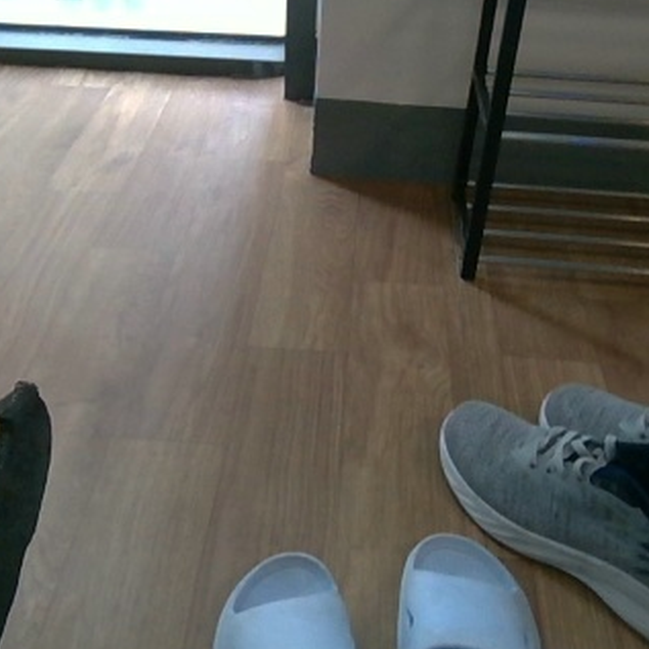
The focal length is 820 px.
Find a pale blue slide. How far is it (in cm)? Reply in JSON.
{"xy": [467, 629], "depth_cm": 51.3}
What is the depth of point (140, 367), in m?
0.809
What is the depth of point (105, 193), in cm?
110.8
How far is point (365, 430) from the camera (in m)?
0.739
